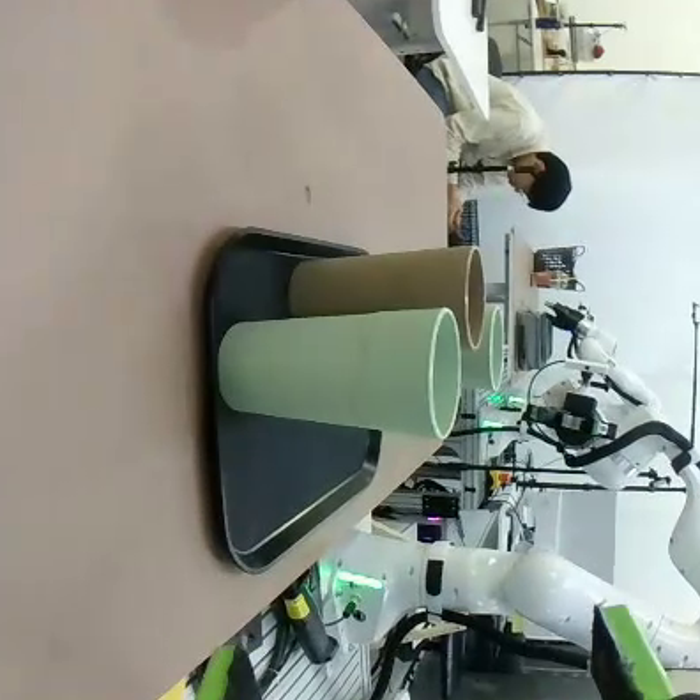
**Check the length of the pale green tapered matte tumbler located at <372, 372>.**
around 16.3 centimeters

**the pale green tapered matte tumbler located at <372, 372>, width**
around 6.6 centimeters

